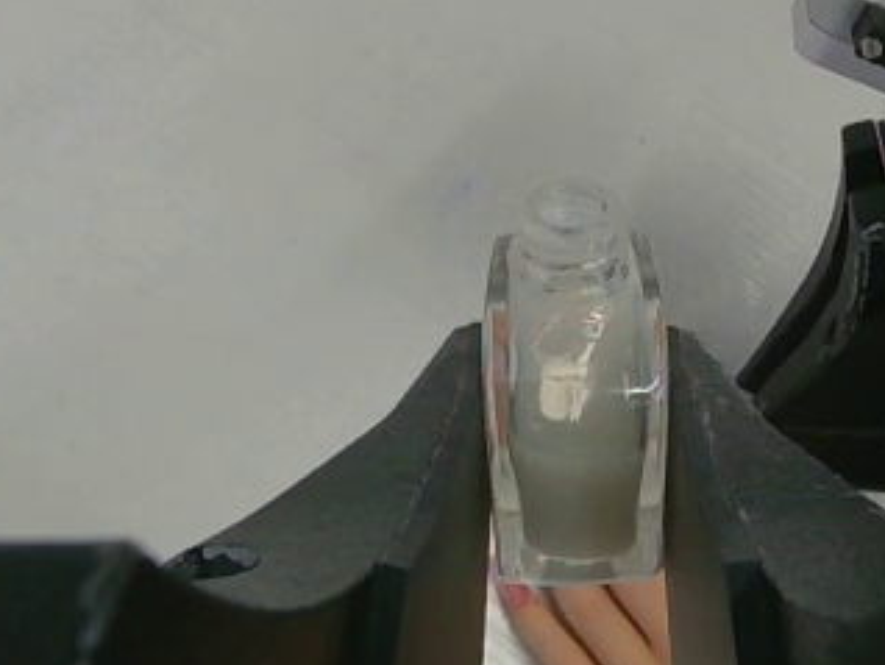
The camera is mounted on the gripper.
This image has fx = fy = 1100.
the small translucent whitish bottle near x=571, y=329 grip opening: 2.0 cm
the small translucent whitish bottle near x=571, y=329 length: 4.7 cm
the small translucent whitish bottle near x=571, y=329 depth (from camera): 12.4 cm
